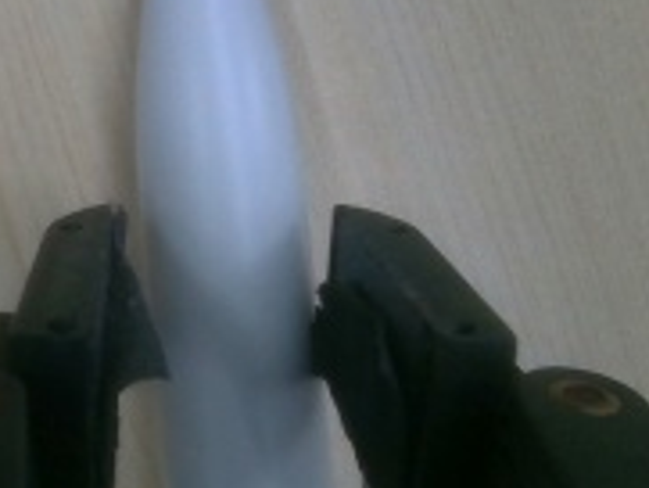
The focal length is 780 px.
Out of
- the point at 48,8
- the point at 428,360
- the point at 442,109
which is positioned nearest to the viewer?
the point at 428,360

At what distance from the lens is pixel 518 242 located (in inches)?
5.68

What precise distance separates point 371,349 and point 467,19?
7.5 cm

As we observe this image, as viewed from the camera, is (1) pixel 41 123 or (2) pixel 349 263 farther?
(1) pixel 41 123

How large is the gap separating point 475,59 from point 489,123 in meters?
0.011

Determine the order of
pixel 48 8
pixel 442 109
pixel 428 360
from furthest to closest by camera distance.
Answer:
1. pixel 442 109
2. pixel 48 8
3. pixel 428 360

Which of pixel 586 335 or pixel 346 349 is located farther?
pixel 586 335

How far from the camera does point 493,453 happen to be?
79mm

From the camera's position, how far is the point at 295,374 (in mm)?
93

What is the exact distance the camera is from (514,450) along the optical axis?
0.073 metres

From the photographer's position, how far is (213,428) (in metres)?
0.091

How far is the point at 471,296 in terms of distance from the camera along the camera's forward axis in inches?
3.26

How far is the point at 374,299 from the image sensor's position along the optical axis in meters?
0.088

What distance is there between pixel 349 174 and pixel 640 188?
52mm

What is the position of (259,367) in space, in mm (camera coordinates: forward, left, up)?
(91, 8, -14)

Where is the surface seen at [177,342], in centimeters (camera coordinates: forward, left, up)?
(9.0, 1.7, -1.2)

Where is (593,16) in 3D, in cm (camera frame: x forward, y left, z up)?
(14.5, -4.5, 3.9)

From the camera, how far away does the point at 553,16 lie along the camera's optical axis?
0.470 feet

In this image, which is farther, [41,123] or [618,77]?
[618,77]

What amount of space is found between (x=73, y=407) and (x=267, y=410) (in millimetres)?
28

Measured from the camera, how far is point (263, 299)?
90mm

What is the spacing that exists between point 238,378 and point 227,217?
19 mm

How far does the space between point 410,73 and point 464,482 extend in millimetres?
77
